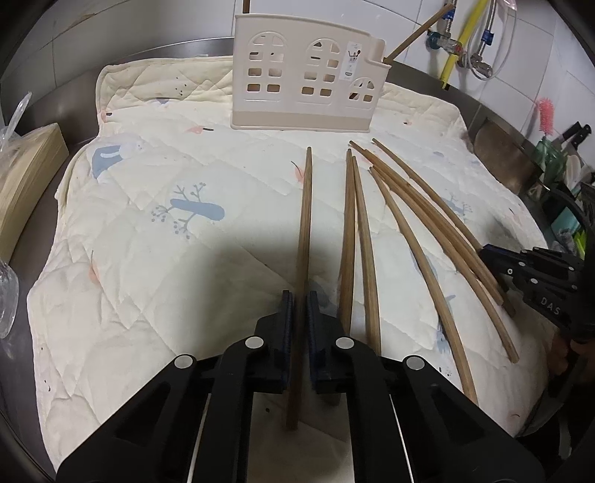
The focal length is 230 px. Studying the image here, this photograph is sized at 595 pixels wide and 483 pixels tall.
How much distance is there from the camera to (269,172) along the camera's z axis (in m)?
0.198

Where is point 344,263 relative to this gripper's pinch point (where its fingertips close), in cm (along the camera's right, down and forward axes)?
(2.9, -1.9, 1.7)

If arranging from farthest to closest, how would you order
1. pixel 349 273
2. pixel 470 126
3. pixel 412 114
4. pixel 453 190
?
pixel 470 126 > pixel 412 114 > pixel 453 190 > pixel 349 273

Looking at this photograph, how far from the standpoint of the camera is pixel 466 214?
0.212 meters

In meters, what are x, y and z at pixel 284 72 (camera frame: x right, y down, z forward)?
(-0.017, -0.181, 0.199)

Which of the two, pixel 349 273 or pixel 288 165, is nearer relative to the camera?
pixel 349 273

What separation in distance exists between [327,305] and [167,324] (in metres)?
0.093

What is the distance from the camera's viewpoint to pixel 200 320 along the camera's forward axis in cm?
11.1

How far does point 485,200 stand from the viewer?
9.78 inches

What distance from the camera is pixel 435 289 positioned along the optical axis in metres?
0.140

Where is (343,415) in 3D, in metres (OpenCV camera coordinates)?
(0.022, 0.089, 0.090)

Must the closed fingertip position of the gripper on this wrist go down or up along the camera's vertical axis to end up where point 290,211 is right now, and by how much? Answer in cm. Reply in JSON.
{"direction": "up", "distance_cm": 5.6}

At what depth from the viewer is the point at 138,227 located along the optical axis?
139 mm

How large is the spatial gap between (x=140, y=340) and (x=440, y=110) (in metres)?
0.609

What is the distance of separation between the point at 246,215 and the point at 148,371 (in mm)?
123

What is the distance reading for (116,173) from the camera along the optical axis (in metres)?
0.167

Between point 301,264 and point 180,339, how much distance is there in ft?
0.280

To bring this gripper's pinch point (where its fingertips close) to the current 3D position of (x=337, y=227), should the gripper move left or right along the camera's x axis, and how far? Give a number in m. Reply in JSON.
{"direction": "right", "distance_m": 0.028}

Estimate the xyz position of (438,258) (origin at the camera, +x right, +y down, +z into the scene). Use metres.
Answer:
(0.113, 0.015, 0.163)

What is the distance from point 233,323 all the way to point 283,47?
9.89 inches

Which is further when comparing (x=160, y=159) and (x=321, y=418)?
(x=160, y=159)

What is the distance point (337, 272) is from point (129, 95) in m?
0.354

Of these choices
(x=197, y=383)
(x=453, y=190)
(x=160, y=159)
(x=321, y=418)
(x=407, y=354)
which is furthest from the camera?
(x=453, y=190)

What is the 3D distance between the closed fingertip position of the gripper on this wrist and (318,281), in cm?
1.7

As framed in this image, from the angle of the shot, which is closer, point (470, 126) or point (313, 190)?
point (313, 190)

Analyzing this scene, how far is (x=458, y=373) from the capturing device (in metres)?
0.104

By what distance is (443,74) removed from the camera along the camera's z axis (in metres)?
0.339
